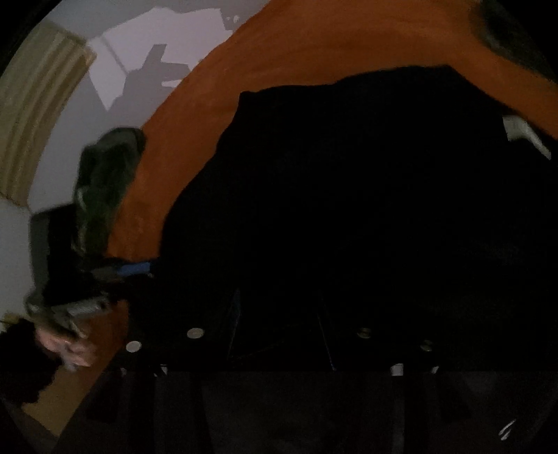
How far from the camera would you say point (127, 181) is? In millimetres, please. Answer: 461
